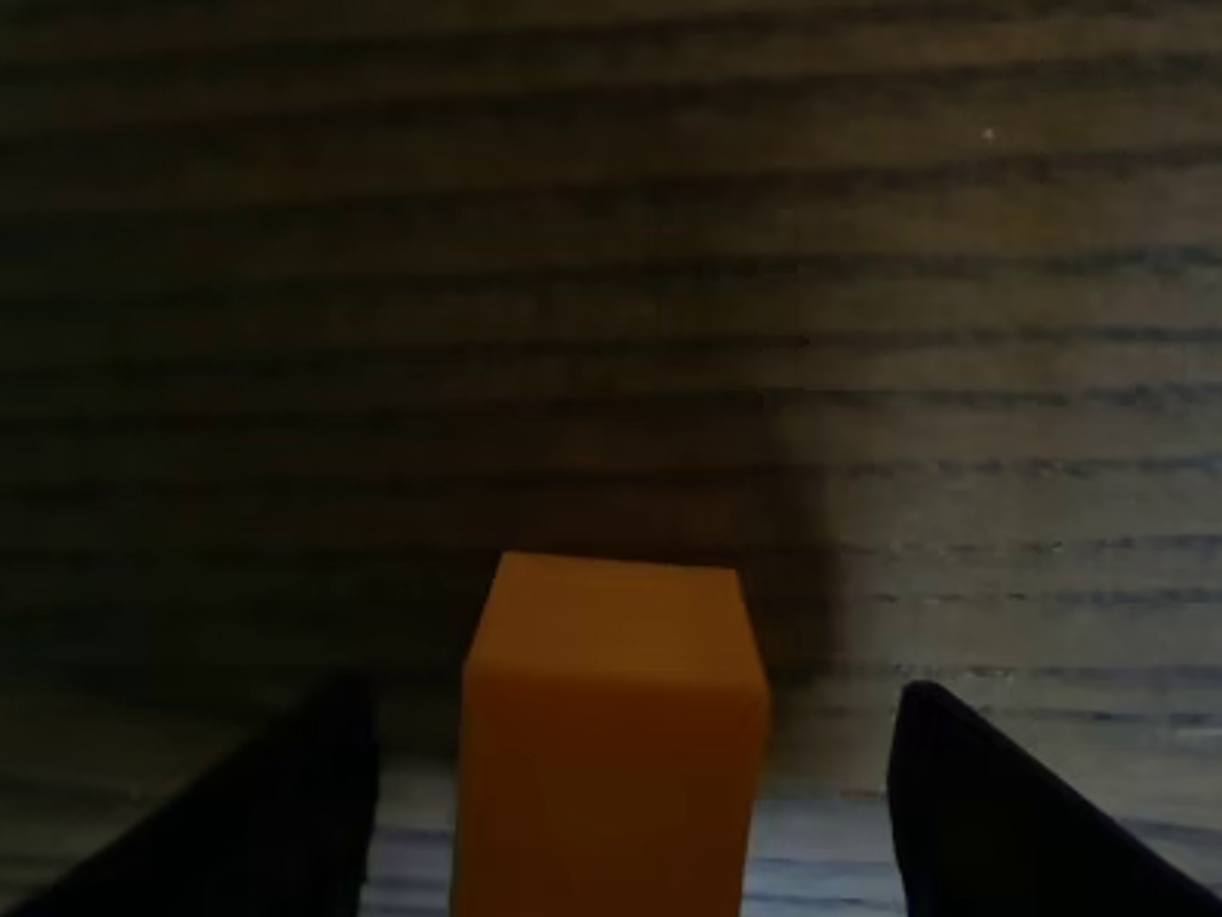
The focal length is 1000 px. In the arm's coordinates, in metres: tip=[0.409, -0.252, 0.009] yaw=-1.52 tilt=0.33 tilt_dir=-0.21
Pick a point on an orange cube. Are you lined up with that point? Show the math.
Orange cube: at (611, 770)
Going straight down, the gripper lands at: (623, 740)
Offset right in the picture ≈ -0.001 m
Offset up in the picture ≈ 0.006 m (measured in the arm's xy plane; from this camera angle, the point appears below the landing spot)
Picture right, in the arm's axes = (cos(yaw), sin(yaw)) = (cos(-1.52), sin(-1.52)) = (0.051, -0.999)
Picture up, in the arm's axes = (-sin(yaw), cos(yaw)) = (0.999, 0.051)
Move = offset right × picture right + offset up × picture up = -0.001 × (0.051, -0.999) + 0.006 × (0.999, 0.051) = (0.006, 0.001) m
Goal = tip + move = (0.409, -0.252) + (0.006, 0.001) = (0.415, -0.251) m
Length of the move = √(0.006² + 0.001²) = 0.006 m
Lined up (within 0.02 m)? 0.006 < 0.02, so yes
